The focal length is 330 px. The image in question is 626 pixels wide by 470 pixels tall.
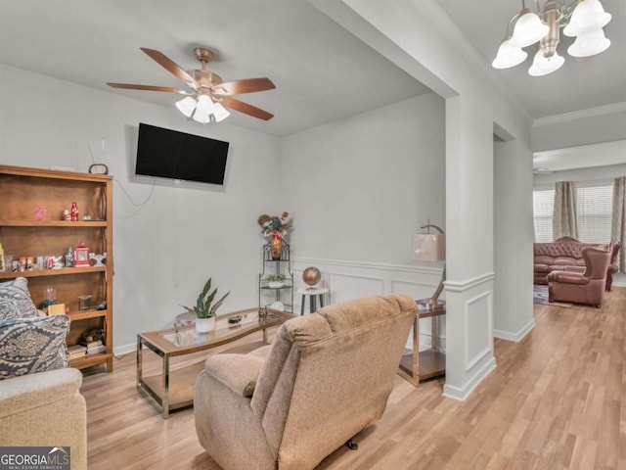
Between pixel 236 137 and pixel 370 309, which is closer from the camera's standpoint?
pixel 370 309

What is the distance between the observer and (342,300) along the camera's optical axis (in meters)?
4.14

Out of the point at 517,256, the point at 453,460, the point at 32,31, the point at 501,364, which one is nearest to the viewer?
the point at 453,460

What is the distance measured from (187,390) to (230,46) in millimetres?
2643

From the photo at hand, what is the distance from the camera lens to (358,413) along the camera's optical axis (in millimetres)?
1806

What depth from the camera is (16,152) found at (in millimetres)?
2834

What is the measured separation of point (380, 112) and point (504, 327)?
289cm

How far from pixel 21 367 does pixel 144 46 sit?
230cm

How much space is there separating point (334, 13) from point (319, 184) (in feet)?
9.51

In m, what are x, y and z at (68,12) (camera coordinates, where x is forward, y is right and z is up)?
(2.10, -1.57, 1.43)

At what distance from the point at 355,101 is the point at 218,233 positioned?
2.32 m

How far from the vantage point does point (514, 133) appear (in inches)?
139

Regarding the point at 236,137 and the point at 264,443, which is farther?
the point at 236,137

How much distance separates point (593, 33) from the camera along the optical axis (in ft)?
5.78

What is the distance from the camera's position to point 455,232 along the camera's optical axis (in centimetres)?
254

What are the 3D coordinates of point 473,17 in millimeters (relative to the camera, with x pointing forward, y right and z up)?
(2143, 1057, 1429)

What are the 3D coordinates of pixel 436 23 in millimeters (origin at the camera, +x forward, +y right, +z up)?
(2145, 813, 1386)

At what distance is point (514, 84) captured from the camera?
3.11 metres

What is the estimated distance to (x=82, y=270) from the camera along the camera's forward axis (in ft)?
9.36

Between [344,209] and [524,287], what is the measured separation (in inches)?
93.6

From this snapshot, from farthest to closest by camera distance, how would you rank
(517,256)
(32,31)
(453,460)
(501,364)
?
(517,256)
(501,364)
(32,31)
(453,460)

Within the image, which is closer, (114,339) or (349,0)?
(349,0)

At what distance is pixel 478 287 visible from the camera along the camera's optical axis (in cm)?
281
